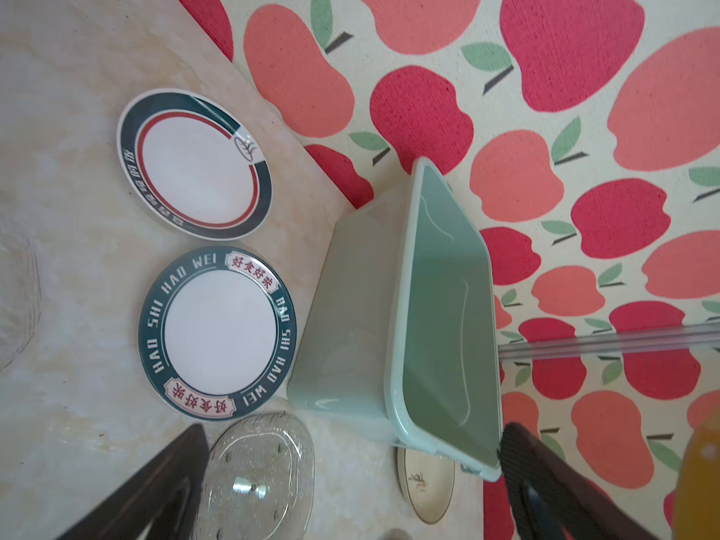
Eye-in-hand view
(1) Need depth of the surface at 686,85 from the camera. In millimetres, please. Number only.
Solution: 388
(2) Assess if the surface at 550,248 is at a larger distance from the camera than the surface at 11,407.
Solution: Yes.
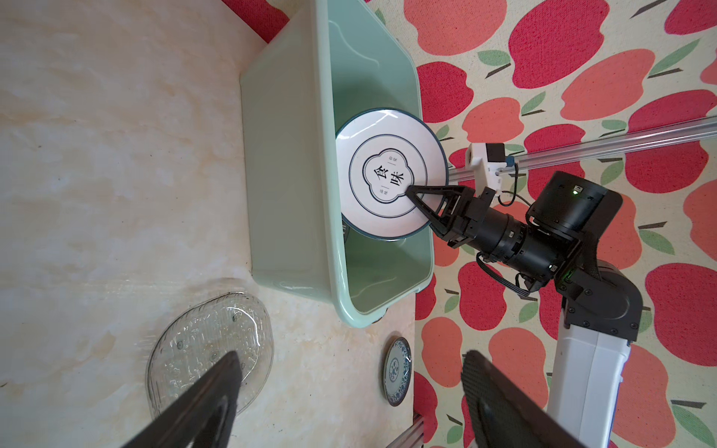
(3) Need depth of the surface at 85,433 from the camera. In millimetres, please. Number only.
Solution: 227
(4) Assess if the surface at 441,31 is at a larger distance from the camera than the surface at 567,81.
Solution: No.
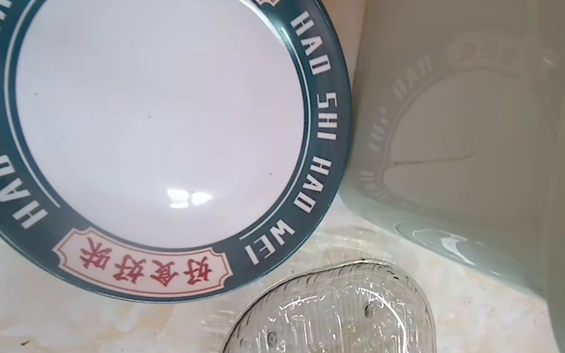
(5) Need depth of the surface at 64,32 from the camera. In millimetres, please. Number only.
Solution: 225
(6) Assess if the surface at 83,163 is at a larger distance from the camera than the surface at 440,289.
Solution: No.
